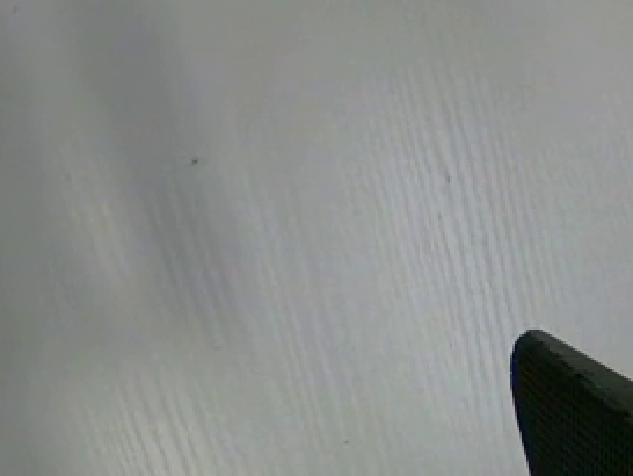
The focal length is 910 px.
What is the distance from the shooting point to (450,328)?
0.31m

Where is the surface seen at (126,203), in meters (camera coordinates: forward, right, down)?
(0.274, -0.058, -0.011)

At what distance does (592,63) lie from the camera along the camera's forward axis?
323 millimetres

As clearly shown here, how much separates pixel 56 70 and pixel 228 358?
10.3cm

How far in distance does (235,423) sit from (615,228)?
5.94 inches

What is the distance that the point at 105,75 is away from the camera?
270 millimetres

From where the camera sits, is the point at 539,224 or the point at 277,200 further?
the point at 539,224

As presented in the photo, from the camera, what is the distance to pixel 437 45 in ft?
1.00

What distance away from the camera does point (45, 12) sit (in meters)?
0.26

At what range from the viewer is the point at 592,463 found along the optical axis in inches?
4.62

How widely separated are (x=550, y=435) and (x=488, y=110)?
19.2cm

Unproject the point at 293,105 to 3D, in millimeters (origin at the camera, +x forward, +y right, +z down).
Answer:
(289, -8, -42)

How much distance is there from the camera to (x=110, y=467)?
0.28m

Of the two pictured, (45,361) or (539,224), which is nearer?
(45,361)

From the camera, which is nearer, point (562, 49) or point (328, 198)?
point (328, 198)

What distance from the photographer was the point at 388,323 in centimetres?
30.4

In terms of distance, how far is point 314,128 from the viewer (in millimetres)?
292

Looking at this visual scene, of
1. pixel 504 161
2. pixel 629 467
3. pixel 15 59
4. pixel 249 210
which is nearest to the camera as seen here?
pixel 629 467

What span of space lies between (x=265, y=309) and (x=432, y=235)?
0.06m

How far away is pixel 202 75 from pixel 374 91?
0.06 meters

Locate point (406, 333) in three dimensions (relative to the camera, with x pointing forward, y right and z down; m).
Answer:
(0.306, 0.029, 0.032)

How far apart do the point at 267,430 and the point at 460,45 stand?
0.466ft

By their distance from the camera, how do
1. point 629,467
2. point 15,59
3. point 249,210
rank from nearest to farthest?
1. point 629,467
2. point 15,59
3. point 249,210
